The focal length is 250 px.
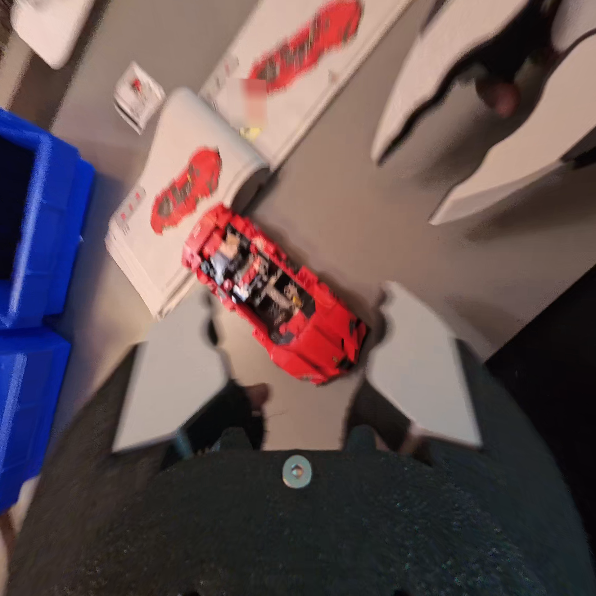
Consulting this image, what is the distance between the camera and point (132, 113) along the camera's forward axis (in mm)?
291

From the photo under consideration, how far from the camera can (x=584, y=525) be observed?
14.3 cm

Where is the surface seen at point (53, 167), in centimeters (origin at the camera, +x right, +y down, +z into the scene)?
(-24.9, -13.3, 25.5)

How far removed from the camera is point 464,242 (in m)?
0.174

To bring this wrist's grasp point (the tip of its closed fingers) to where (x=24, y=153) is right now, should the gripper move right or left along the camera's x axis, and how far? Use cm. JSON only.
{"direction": "left", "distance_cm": 36.4}

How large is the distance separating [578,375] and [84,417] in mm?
239

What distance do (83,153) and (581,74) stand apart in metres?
0.457

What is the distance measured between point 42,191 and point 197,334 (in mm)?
300

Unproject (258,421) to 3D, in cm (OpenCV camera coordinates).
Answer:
(-3.5, 11.0, 22.3)

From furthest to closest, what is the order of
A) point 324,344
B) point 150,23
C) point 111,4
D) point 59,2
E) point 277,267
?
point 59,2 > point 111,4 > point 150,23 > point 277,267 > point 324,344

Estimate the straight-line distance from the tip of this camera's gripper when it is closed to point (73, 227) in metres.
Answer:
0.316

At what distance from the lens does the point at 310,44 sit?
0.710ft

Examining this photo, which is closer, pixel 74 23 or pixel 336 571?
pixel 336 571

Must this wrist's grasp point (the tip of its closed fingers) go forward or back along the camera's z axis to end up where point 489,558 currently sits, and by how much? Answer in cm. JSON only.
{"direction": "back", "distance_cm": 10.5}

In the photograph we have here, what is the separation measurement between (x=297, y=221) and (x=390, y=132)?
0.318 ft

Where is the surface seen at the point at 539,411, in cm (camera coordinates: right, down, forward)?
(15.0, 7.1, 15.5)

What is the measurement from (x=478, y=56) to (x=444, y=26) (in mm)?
21

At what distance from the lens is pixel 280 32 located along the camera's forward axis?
0.227 m

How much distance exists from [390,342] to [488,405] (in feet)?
0.098

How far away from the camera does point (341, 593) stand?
0.036m

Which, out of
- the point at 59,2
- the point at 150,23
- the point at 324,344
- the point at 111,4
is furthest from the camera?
the point at 59,2

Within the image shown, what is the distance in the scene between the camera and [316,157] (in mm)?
213

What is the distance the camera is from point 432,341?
3.35 inches

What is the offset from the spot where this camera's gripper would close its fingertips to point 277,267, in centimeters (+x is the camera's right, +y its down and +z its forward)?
(-1.8, -1.7, 7.1)

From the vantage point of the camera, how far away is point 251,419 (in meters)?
0.226

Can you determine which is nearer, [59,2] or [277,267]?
[277,267]

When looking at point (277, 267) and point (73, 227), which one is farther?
point (73, 227)
